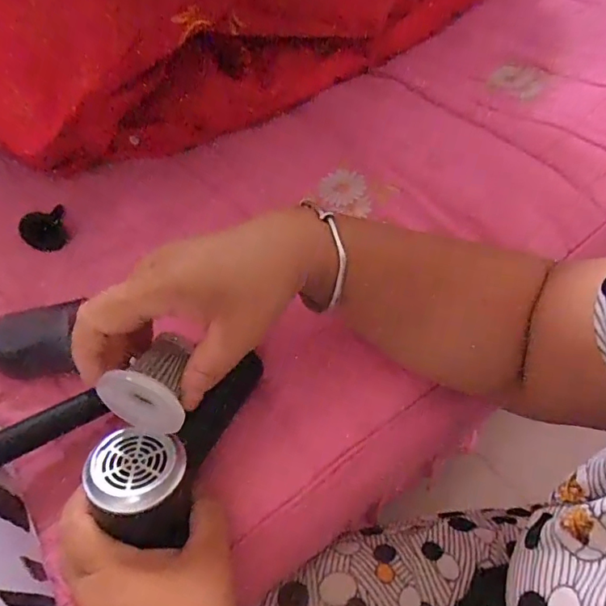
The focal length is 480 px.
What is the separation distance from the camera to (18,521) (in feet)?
1.001

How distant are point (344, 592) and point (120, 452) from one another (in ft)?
0.635

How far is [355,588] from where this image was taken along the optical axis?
0.347m

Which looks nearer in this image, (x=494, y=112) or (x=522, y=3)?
(x=494, y=112)

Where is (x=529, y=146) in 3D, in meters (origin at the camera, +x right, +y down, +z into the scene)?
(0.217, -0.150, 0.463)

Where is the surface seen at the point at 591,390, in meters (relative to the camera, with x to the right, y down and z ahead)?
(0.191, 0.058, 0.320)

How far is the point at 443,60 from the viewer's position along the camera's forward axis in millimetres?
566

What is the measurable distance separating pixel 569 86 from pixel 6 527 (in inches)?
24.50

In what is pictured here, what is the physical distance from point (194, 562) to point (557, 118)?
502mm

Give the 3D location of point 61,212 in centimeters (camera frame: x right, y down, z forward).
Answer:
(-24.5, -9.1, 49.1)

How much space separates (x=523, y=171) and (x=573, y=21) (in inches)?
11.21

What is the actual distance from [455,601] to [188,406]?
237 millimetres

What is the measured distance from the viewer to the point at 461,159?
18.48 inches

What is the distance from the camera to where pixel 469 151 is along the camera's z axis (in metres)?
0.473

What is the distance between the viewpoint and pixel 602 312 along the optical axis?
0.854ft

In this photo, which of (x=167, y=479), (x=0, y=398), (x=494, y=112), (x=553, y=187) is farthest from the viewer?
(x=494, y=112)

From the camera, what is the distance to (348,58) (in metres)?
0.571

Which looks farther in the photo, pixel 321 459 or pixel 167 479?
pixel 321 459

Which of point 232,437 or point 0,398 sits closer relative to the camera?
point 232,437

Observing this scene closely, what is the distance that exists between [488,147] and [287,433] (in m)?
0.333

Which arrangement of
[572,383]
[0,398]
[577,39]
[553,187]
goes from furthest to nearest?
1. [577,39]
2. [553,187]
3. [0,398]
4. [572,383]

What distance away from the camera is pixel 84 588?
0.261m

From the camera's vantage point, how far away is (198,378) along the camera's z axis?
0.269m
